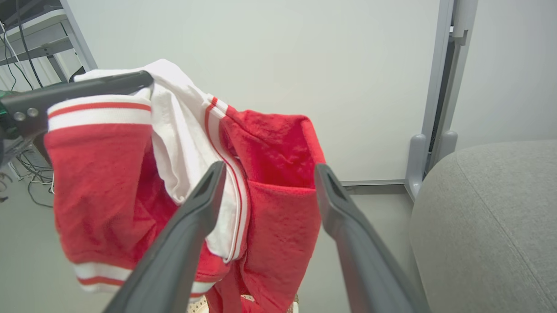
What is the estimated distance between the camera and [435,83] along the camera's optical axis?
1.867 ft

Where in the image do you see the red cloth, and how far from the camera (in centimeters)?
(273, 223), 17.0 centimeters

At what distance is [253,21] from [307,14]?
0.445ft

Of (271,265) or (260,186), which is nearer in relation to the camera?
(260,186)

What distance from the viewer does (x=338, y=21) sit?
20.78 inches

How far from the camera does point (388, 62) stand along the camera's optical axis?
1.833 feet

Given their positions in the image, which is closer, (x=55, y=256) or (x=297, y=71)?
(x=297, y=71)

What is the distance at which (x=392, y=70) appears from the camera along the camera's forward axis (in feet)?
1.86

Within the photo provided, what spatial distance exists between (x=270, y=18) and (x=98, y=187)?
1.839 ft

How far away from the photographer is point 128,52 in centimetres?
63.9

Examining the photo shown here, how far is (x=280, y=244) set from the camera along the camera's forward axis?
0.18m

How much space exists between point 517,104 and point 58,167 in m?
0.88

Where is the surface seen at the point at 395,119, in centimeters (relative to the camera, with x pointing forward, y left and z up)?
(63.4, -32.8, 10.5)

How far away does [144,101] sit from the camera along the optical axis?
0.426 feet

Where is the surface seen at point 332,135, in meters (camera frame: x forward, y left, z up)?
(0.687, -0.163, 0.065)

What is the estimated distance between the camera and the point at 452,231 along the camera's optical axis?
0.32m

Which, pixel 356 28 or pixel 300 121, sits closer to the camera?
pixel 300 121

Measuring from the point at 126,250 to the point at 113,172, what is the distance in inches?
2.11
